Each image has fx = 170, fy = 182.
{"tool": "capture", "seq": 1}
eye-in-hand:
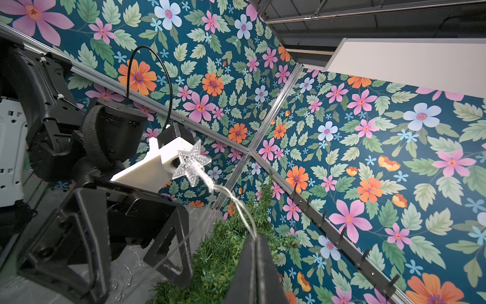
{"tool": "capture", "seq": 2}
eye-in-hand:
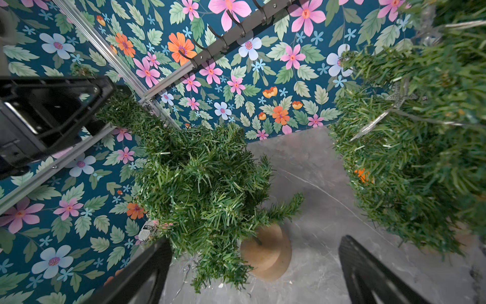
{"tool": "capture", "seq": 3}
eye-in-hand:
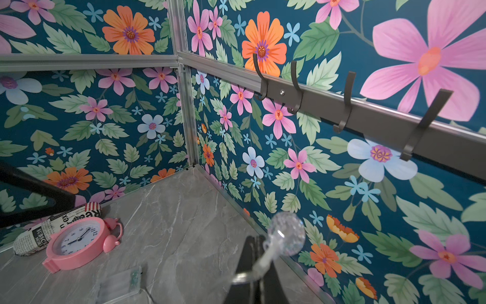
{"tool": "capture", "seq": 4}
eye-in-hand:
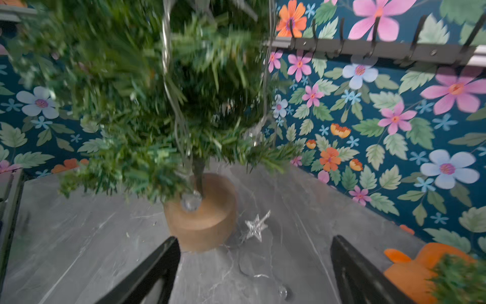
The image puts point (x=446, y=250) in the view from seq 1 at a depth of 416 millimeters.
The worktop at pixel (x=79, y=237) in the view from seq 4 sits 375 millimeters from the camera.
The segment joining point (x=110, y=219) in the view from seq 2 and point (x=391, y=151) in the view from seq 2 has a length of 935 millimeters.
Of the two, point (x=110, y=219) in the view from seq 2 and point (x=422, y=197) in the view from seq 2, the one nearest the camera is point (x=422, y=197) in the view from seq 2.
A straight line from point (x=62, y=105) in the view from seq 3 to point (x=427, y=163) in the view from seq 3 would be 763 millimeters long.
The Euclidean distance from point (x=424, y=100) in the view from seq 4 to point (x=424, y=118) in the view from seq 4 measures 38 millimeters.
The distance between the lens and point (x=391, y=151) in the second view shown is 211 millimeters.
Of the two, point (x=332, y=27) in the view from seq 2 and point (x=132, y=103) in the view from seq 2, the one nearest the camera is point (x=132, y=103) in the view from seq 2.
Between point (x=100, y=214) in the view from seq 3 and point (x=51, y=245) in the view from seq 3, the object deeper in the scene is point (x=100, y=214) in the view from seq 3.
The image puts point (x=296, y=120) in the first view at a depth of 874 millimeters.
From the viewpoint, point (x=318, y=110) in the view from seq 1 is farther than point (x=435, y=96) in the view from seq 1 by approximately 273 millimeters.
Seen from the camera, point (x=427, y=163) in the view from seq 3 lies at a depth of 216 millimeters.
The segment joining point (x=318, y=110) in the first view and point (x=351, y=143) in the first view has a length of 218 millimeters.
